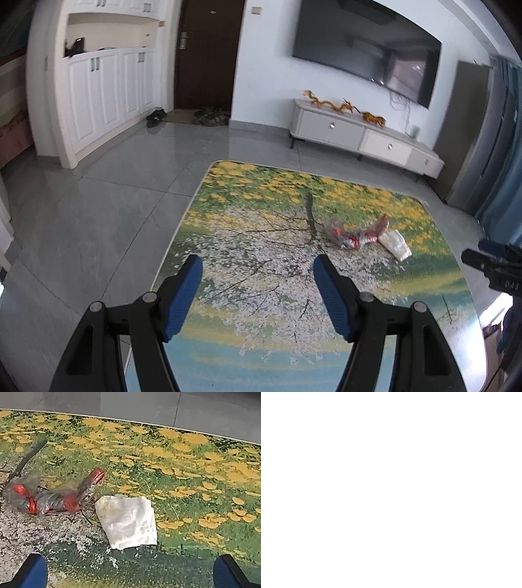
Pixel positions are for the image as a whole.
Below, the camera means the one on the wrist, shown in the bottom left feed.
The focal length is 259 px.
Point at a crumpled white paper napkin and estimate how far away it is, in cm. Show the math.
Pixel: (128, 522)
Opposite edges: (100, 524), (154, 516)
Apparent size = sqrt((154 - 100)^2 + (524 - 516)^2) = 55 px
True size: about 6.0 cm
Depth = focal length * true size / apparent size = 259 * 6.0 / 55 = 28.3 cm
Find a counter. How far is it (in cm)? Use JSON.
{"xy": [239, 492], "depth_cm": 32.7}
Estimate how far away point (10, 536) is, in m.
0.269
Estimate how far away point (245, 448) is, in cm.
39.7
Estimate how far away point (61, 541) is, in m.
0.269
